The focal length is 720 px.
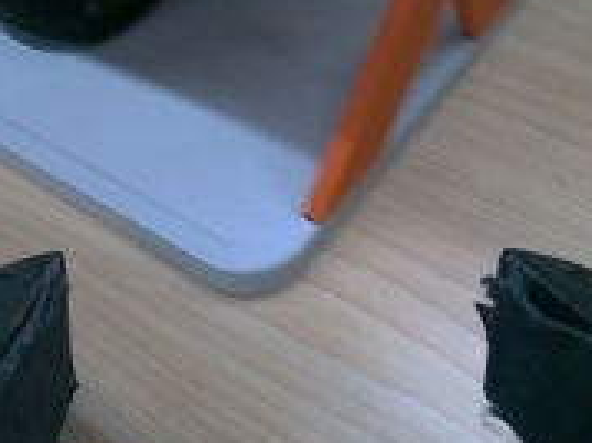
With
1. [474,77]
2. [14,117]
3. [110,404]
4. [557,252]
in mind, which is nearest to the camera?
[110,404]

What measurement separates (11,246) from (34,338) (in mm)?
170

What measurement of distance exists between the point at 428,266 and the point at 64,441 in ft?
0.398

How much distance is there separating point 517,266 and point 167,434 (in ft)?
0.418

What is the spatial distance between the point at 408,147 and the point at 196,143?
0.246 ft

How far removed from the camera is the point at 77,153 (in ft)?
0.807

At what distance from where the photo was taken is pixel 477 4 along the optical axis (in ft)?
0.833

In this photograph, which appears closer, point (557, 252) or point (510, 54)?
point (557, 252)

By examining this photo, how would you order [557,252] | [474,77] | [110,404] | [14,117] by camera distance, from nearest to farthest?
[110,404], [557,252], [14,117], [474,77]

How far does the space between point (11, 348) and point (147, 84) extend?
0.208m

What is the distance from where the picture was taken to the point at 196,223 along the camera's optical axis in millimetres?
225

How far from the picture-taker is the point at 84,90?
0.267m

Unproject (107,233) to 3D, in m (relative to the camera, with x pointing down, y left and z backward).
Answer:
(0.004, 0.064, -0.238)

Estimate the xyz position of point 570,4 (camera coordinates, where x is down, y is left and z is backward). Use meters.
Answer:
(-0.088, -0.111, -0.310)

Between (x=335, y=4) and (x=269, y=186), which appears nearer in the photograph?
(x=269, y=186)

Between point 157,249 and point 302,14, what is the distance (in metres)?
0.120

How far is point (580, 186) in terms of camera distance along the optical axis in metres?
0.251

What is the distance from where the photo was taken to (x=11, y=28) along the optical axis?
11.51 inches

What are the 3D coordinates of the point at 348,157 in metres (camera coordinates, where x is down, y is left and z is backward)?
(-0.019, -0.015, -0.215)

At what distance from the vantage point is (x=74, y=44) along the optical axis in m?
0.284

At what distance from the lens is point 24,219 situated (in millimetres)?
241

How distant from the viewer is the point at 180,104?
10.23 inches
